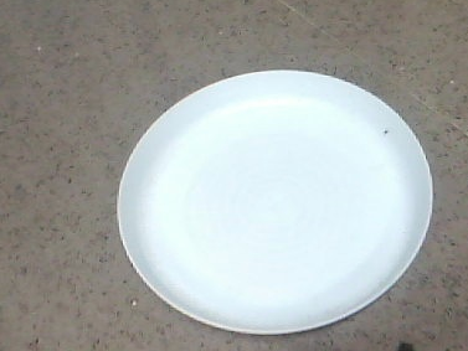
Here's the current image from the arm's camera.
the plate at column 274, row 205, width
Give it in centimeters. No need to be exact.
Around 18cm.
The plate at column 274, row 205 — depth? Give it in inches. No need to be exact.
Around 14in.
